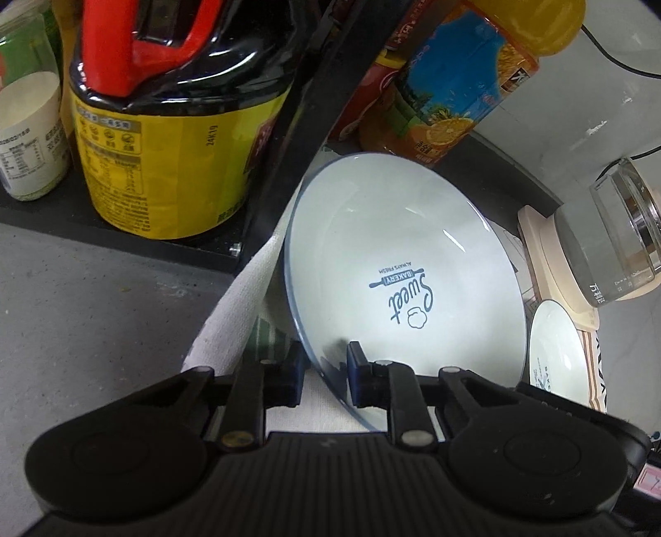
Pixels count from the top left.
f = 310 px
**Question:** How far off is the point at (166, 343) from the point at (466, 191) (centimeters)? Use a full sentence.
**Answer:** The vector from the point at (466, 191) to the point at (166, 343) has a length of 31.1 cm.

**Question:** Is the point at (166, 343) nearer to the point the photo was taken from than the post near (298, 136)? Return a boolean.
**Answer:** false

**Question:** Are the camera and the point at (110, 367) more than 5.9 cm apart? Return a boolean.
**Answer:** true

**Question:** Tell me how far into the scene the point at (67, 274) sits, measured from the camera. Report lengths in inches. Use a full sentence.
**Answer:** The point at (67, 274) has a depth from the camera of 4.9 in.

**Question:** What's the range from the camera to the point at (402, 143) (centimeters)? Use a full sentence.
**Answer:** From the viewpoint of this photo, the point at (402, 143) is 23.0 cm away.

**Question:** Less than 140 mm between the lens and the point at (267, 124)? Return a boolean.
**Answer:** true

